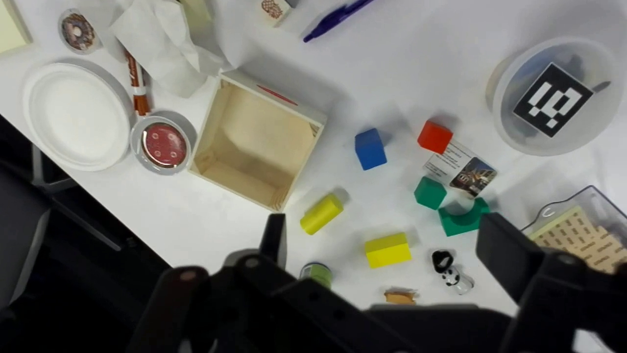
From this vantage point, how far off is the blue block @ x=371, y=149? I'd estimate 41.8 centimeters.
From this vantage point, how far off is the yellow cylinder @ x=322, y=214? I'd estimate 49.4 centimeters.
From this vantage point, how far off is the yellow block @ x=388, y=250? I'd estimate 50.3 centimeters.
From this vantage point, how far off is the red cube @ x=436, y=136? I'd estimate 43.4 centimeters.
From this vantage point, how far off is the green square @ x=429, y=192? I'd estimate 46.1 centimeters.
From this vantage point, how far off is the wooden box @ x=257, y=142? I'd estimate 49.5 centimeters.
